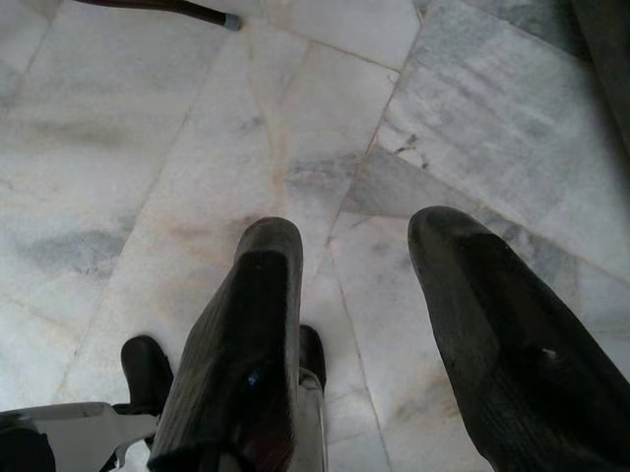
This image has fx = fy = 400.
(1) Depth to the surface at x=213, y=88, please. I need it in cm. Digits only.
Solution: 71.0
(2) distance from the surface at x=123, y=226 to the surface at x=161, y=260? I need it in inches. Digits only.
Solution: 3.7
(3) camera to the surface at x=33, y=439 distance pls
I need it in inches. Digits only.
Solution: 13.4
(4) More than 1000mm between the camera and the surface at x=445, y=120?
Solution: No.
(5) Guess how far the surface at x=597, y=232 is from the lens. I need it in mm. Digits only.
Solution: 653
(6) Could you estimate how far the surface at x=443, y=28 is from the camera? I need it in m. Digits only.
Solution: 0.695
